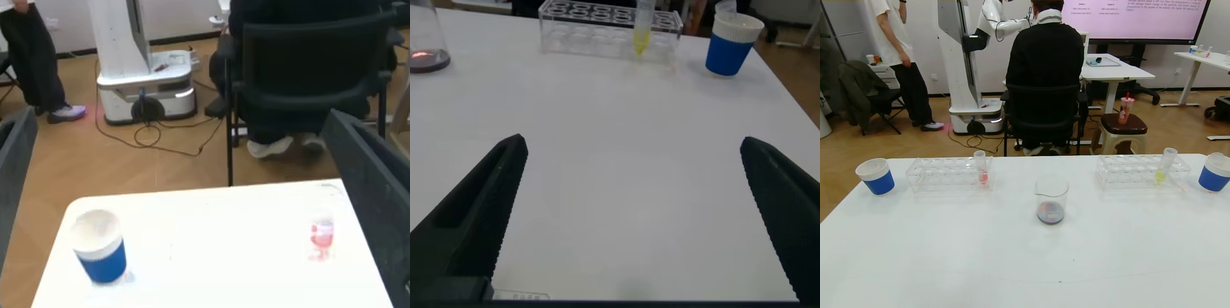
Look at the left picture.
Of pixel (51, 82) and the pinkish tube at (320, 237), the more distant from the viewpoint is pixel (51, 82).
Between pixel (130, 73) and pixel (317, 231), the one that comes first in depth is pixel (317, 231).
Pixel (184, 42) has a depth from the camera of 3.45 m.
The distance of the pinkish tube at (320, 237) from pixel (236, 171) is about 1.29 m.
Of pixel (119, 247) and pixel (236, 171), the one sitting further away is pixel (236, 171).
Relative to the camera, pixel (94, 81) sits at a depth of 2.76 m.
